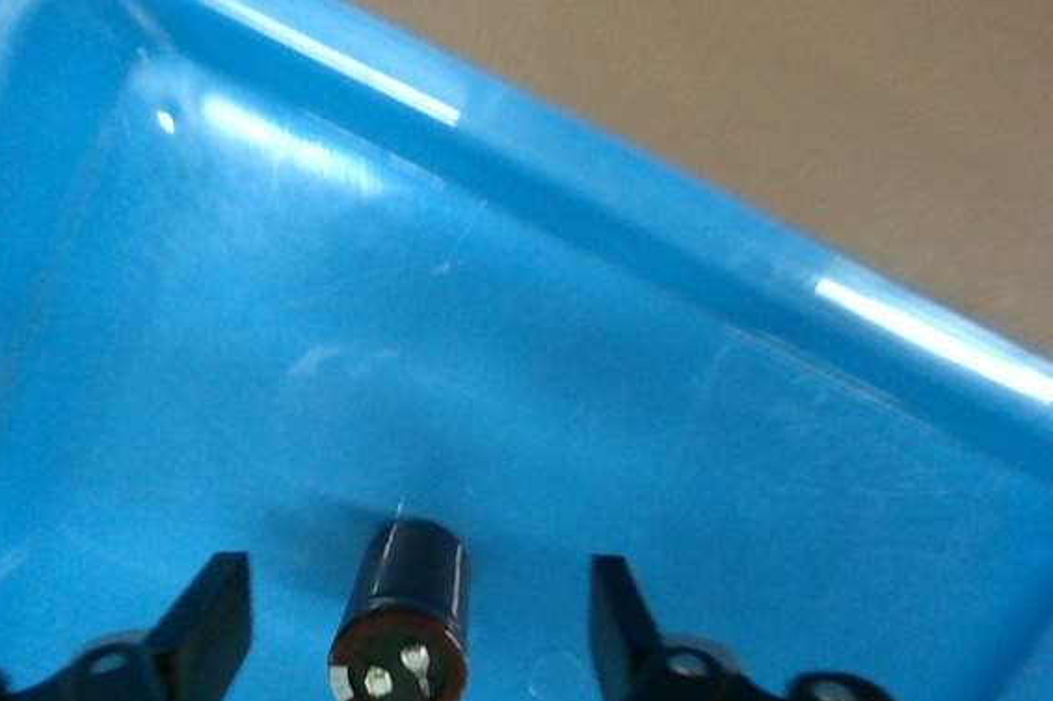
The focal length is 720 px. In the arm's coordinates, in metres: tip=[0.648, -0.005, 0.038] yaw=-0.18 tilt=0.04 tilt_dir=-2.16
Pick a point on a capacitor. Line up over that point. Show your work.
Capacitor: at (404, 627)
Going straight down, the gripper lands at: (418, 607)
Error right in the picture ≈ -0.003 m
Error up in the picture ≈ -0.002 m
Picture right, in the arm's axes = (cos(yaw), sin(yaw)) = (cos(-0.18), sin(-0.18)) = (0.984, -0.179)
Picture up, in the arm's axes = (-sin(yaw), cos(yaw)) = (0.179, 0.984)
Move = error right · picture right + error up · picture up = -0.003 · (0.984, -0.179) + (-0.002) · (0.179, 0.984) = (-0.003, -0.001) m
Goal = tip + move = (0.648, -0.005) + (-0.003, -0.001) = (0.645, -0.006) m
Length of the move = √((-0.003)² + (-0.001)²) = 0.003 m
Already lined up (within 0.02 m)? 0.003 < 0.02, so yes
